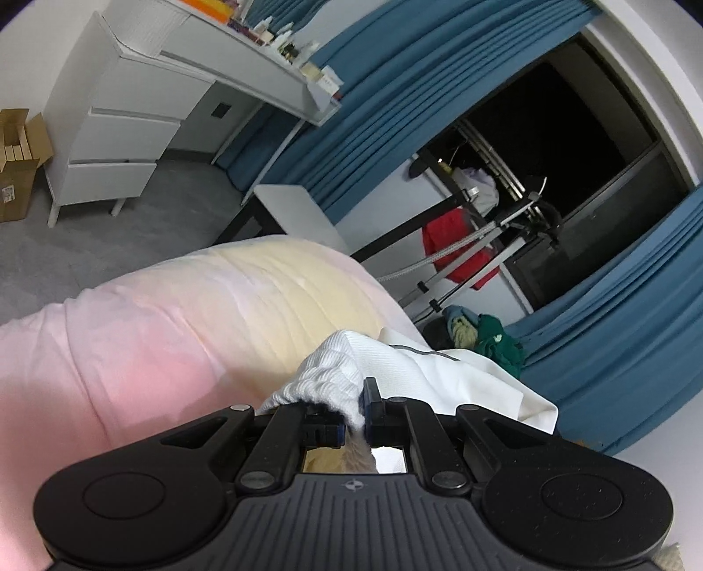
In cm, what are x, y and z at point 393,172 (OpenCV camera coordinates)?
(21.7, -77.3, 176.4)

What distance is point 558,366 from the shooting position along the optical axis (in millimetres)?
1788

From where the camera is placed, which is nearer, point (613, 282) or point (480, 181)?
point (613, 282)

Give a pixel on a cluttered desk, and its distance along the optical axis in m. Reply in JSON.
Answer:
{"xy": [263, 57], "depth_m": 0.837}

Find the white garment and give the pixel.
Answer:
(351, 369)

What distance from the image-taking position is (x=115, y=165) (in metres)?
0.751

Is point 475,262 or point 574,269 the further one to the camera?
point 574,269

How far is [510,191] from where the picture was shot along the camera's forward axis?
1856 mm

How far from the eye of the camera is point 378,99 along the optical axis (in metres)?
1.548

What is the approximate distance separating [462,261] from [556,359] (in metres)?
1.042

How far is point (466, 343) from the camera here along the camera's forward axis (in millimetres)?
1542

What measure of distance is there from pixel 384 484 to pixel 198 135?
6.286 ft

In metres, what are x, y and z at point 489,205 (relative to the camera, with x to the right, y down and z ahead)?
(0.875, -0.675, 1.970)

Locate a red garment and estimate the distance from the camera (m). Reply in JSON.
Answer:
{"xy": [443, 228], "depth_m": 1.381}

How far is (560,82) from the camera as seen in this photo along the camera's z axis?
1467 millimetres

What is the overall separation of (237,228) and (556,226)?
114.4 centimetres

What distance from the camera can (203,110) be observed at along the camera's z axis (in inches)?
51.85

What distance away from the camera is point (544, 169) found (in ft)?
5.608

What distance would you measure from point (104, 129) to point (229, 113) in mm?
1073

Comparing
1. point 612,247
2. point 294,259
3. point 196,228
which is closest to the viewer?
point 294,259
